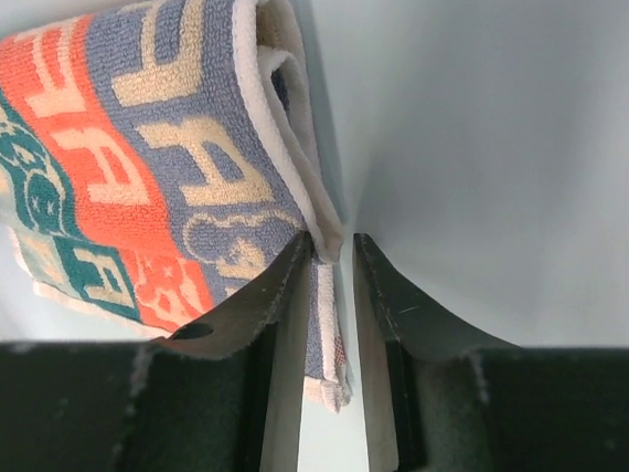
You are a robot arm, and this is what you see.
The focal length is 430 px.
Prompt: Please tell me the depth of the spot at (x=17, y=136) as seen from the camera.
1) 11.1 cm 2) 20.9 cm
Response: 2

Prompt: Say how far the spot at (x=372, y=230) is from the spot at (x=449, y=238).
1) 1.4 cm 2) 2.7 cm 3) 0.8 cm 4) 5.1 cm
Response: 2

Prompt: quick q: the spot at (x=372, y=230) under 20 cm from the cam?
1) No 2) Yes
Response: 2

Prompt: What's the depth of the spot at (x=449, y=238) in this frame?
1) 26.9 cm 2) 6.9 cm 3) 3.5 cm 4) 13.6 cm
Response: 4

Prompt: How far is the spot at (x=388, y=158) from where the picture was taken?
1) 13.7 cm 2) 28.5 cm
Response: 1

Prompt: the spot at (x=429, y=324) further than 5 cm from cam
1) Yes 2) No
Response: 1

